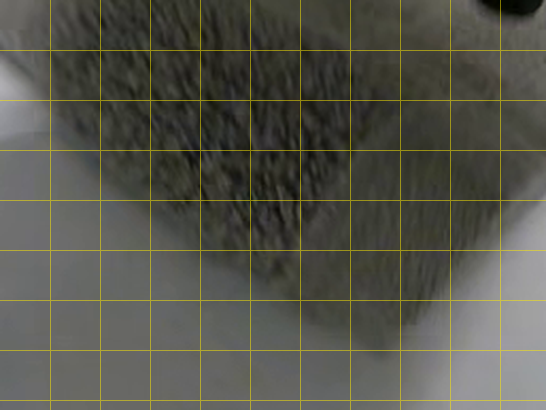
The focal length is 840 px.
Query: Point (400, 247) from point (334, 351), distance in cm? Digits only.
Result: 3.0
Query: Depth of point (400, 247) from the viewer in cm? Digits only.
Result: 16.4
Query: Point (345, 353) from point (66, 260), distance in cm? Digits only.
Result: 4.9
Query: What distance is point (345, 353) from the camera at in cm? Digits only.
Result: 14.4
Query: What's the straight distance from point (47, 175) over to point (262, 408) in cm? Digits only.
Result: 5.3
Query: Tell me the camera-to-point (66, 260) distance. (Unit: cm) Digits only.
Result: 13.5
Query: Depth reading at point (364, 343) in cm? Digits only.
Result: 14.7
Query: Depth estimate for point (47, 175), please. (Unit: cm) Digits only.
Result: 14.2
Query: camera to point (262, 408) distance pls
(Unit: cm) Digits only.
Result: 13.2
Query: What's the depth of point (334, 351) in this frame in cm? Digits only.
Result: 14.4
